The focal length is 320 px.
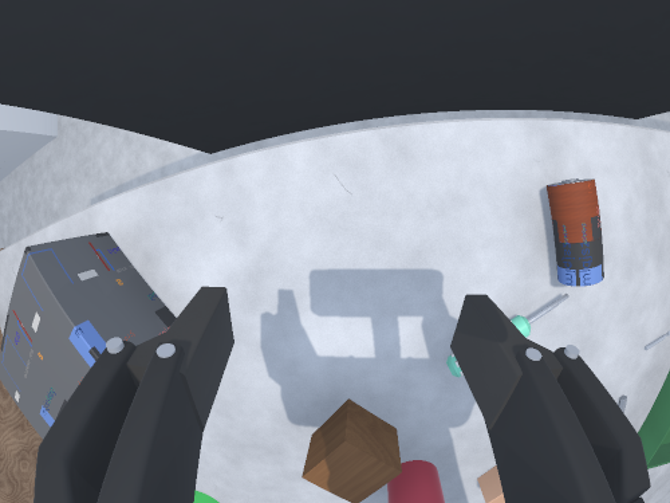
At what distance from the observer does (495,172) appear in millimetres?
173

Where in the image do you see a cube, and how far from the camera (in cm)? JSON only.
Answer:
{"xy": [353, 454], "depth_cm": 15.8}

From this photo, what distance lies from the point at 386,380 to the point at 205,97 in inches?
24.40

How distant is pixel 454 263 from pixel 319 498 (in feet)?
0.75

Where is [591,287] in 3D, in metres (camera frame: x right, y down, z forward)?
(0.186, 0.022, 0.176)

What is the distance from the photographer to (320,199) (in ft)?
0.61

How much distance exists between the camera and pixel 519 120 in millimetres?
167

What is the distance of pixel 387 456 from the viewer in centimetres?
16.5

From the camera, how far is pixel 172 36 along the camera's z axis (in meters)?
0.33

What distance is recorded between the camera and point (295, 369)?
0.20 meters

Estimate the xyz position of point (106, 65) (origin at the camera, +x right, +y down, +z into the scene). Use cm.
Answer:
(-32.5, -28.0, 32.1)

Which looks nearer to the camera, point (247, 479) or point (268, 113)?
point (247, 479)

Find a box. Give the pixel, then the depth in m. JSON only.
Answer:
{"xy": [71, 319], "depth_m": 0.125}

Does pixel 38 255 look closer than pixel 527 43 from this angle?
Yes

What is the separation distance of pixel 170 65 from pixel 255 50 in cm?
13.6

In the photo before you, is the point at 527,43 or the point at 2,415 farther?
the point at 527,43

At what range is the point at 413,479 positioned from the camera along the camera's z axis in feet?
0.61

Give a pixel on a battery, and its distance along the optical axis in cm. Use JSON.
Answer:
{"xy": [576, 232], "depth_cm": 14.5}

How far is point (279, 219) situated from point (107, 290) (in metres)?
0.12

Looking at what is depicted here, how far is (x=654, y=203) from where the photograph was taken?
0.16 meters
